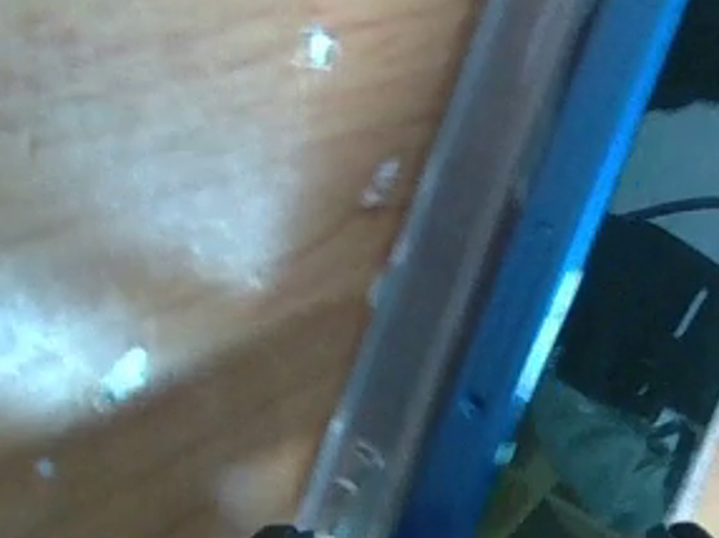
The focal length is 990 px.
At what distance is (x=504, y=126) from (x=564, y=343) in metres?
0.02

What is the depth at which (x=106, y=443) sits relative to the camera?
0.09 m

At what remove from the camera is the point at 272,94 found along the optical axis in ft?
0.29

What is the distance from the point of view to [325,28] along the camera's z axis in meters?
0.09

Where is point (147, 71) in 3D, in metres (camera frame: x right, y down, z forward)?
(-0.016, -0.016, 0.079)

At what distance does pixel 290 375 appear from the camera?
0.326ft

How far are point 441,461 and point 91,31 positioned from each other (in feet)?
0.16

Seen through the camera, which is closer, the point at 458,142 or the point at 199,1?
the point at 199,1

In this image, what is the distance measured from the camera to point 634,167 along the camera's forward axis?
0.09m

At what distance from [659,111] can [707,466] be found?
0.347 ft

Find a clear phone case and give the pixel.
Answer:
(501,121)

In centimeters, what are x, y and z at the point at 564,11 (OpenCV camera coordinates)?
(2.0, -2.5, 9.4)

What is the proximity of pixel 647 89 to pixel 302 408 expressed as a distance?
47 mm

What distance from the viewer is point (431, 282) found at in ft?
0.33

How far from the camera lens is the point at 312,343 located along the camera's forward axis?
0.328 ft

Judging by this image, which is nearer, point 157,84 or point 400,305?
point 157,84

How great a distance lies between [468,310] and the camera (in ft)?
0.32
